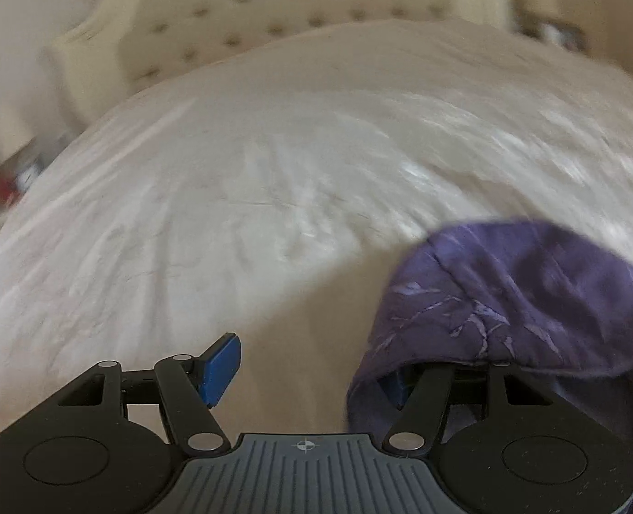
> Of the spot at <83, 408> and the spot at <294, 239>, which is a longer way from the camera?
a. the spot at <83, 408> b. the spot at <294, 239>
b
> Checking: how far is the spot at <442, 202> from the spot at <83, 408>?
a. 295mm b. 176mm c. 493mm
a
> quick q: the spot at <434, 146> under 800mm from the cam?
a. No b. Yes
b
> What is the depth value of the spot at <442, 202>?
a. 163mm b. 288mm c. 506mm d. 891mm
b
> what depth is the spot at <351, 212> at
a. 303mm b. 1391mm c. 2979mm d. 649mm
a
